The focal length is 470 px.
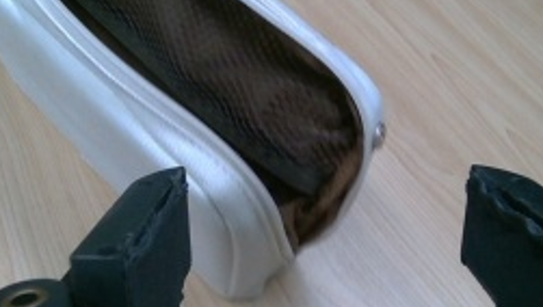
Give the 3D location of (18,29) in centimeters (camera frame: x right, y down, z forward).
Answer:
(-9.0, -4.4, 17.1)

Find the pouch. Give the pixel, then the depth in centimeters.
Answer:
(154, 89), 14.2 centimeters

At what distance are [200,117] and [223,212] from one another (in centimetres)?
7.8

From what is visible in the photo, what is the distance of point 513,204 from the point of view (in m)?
0.080

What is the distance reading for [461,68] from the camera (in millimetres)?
333

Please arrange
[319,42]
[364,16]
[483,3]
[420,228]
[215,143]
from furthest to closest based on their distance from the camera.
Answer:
1. [483,3]
2. [364,16]
3. [420,228]
4. [319,42]
5. [215,143]

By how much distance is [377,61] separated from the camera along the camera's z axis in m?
0.324

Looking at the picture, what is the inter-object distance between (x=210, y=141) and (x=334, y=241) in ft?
0.406

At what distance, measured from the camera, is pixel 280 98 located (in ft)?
0.623

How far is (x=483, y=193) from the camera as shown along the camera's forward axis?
3.44 inches

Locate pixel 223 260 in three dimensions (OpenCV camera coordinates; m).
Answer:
(-0.017, 0.039, 0.169)

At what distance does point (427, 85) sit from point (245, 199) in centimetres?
21.8

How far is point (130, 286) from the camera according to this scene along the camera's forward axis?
0.218ft

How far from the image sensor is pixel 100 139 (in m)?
0.182

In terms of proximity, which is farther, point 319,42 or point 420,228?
point 420,228

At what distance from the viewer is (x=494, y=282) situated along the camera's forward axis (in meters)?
0.085

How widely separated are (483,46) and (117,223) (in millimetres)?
344
